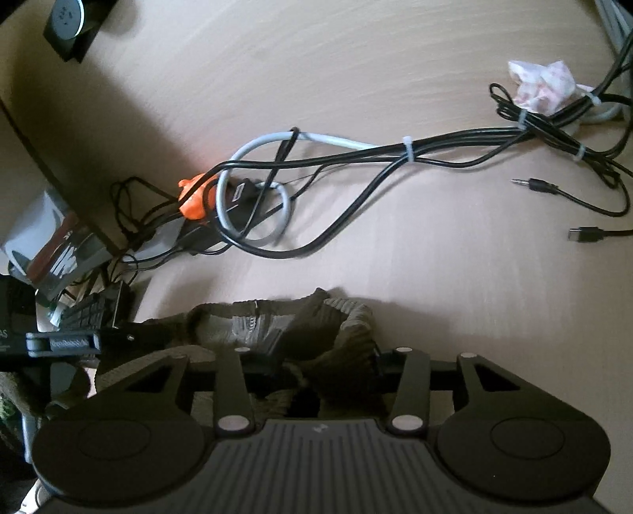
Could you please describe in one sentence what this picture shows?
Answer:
A black gripper is seen over a light wood-look surface with an olive-brown garment close to it, bundled black and white cables beyond, a small orange item among the cables, and a crumpled white tissue-like item near the upper right.
Compare the depth of point <470, 181> and point <306, 206>; which is closer to the camera?
Answer:
point <470, 181>
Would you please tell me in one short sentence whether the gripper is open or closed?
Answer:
The gripper is open.
Along the viewing direction, how far away is the tabletop at pixel <396, 59>?
Answer:
0.180 m
Work out how far point <311, 279> is from the camera's viewpoint.
Answer:
0.221 m
Of the olive ribbed garment at pixel <348, 332> and point <419, 113>, which is a longer way from the camera?
Answer:
point <419, 113>
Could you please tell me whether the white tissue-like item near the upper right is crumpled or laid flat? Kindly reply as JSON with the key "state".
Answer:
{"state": "crumpled"}
